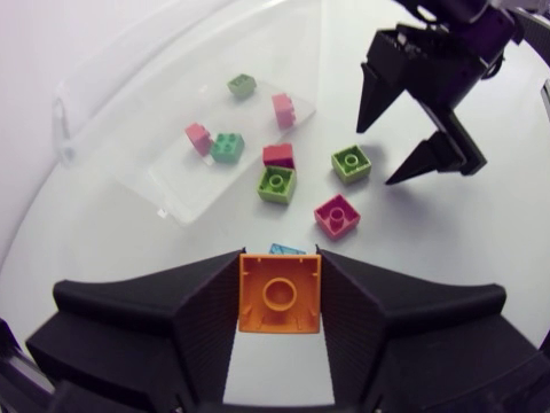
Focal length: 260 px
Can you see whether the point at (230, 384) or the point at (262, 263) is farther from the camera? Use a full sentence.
Of the two, the point at (230, 384) and the point at (262, 263), the farther is the point at (230, 384).

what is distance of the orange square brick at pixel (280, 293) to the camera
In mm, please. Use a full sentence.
In camera coordinates, the orange square brick at pixel (280, 293) has a depth of 98 mm.

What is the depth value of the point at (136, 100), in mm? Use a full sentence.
The point at (136, 100) lies at roughly 134 mm from the camera.

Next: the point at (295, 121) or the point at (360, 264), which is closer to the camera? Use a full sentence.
Depth-wise, of the point at (295, 121) and the point at (360, 264), the nearer is the point at (360, 264).

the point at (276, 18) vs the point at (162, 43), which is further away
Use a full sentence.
Of the point at (276, 18) and the point at (162, 43), the more remote from the camera is the point at (162, 43).

